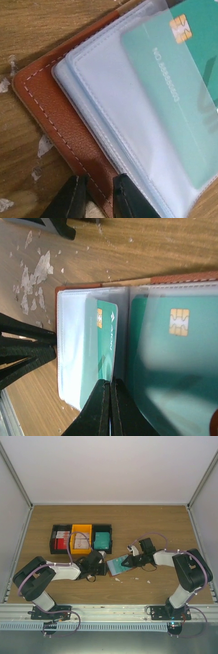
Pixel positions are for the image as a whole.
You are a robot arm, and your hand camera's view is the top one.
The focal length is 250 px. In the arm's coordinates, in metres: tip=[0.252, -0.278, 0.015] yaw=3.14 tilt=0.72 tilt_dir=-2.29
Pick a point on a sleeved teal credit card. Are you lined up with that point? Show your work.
Sleeved teal credit card: pixel (191, 70)
Spot straight below the gripper: (93, 188)
Offset right in the picture ≈ 0.044 m
Offset up in the picture ≈ 0.050 m
Picture right, in the arm's axes = (cos(yaw), sin(yaw)) = (cos(3.14), sin(3.14)) = (-1.000, 0.002)
Picture up, in the arm's axes = (-sin(yaw), cos(yaw)) = (-0.002, -1.000)
Move = offset right * picture right + offset up * picture up = 0.044 * (-1.000, 0.002) + 0.050 * (-0.002, -1.000) = (-0.044, -0.050) m
New position = tip + move = (0.252, -0.278) + (-0.044, -0.050) = (0.208, -0.328) m
Length of the move = sqrt((-0.044)^2 + (-0.050)^2) = 0.067 m
Lined up (within 0.02 m)? 0.067 >= 0.02, so no
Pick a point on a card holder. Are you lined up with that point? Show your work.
Card holder: pixel (54, 113)
Spot straight below the gripper: (93, 188)
Offset right in the picture ≈ -0.017 m
Offset up in the picture ≈ 0.031 m
Picture right, in the arm's axes = (cos(yaw), sin(yaw)) = (cos(3.14), sin(3.14)) = (-1.000, 0.002)
Picture up, in the arm's axes = (-sin(yaw), cos(yaw)) = (-0.002, -1.000)
Move = offset right * picture right + offset up * picture up = -0.017 * (-1.000, 0.002) + 0.031 * (-0.002, -1.000) = (0.017, -0.031) m
New position = tip + move = (0.252, -0.278) + (0.017, -0.031) = (0.269, -0.309) m
Length of the move = sqrt(0.017^2 + (-0.031)^2) = 0.035 m
Lined up (within 0.02 m)? 0.035 >= 0.02, so no
